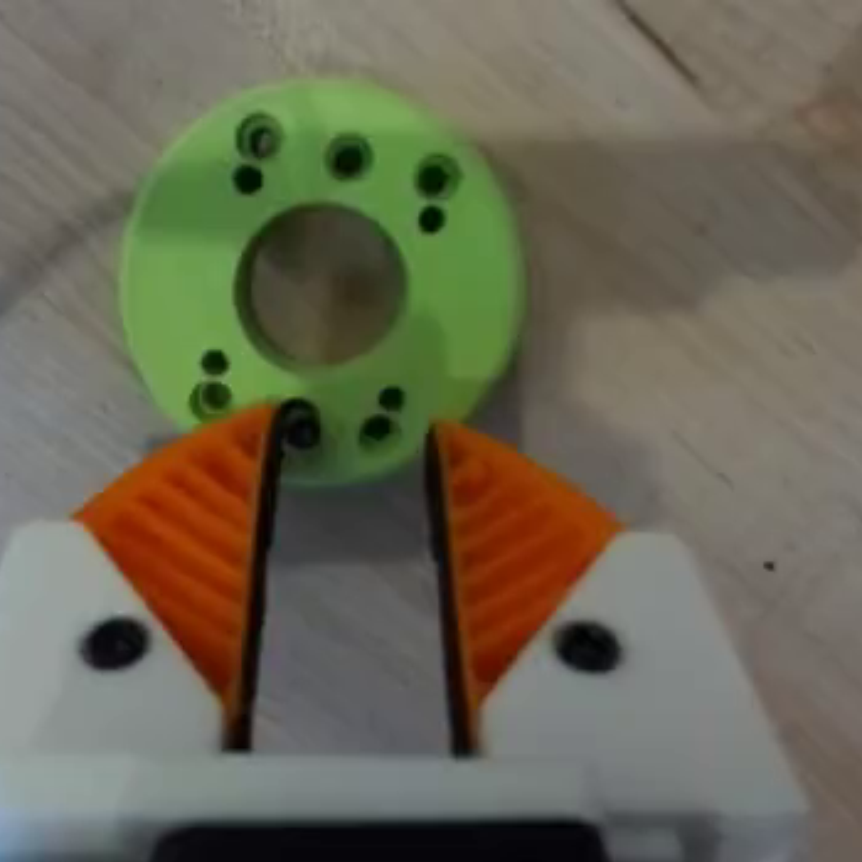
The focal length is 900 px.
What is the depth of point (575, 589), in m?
0.153
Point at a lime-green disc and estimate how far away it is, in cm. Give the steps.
Position in the image: (306, 144)
Edges: (144, 190), (505, 366)
Span in the image = √((505 - 144)² + (366 - 190)²) = 402 px
Physical span ≈ 8.9 cm
Depth = focal length · physical span / span in the image = 900 · 8.9 / 402 = 19.9 cm
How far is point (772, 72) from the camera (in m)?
0.213
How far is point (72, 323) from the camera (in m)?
0.221
